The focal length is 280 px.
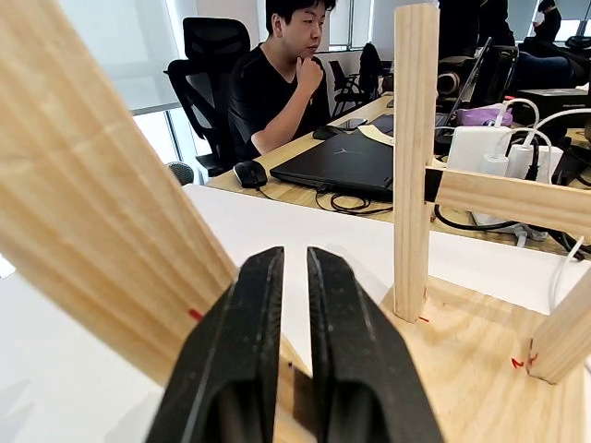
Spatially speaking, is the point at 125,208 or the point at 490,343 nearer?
the point at 125,208

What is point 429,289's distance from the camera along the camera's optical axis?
263 mm

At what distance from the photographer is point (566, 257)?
0.287 meters

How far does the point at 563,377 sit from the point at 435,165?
16.3cm

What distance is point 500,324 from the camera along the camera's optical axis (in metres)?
0.227

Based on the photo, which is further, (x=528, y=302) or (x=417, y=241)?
(x=528, y=302)

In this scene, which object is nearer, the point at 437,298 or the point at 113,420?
the point at 113,420

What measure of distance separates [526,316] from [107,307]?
11.52 inches

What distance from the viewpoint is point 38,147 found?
60mm

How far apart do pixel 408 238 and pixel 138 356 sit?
0.588 ft

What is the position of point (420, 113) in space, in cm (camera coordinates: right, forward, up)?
(7.4, 16.6, 7.4)

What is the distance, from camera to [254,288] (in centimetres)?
6.9

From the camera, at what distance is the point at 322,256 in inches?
3.27

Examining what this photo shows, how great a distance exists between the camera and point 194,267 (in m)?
0.082

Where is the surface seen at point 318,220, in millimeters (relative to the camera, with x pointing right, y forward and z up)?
(33, 387, 27)

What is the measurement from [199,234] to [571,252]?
384mm

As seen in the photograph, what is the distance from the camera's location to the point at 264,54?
950mm

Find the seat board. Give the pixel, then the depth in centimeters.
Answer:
(463, 368), 20.0 centimeters
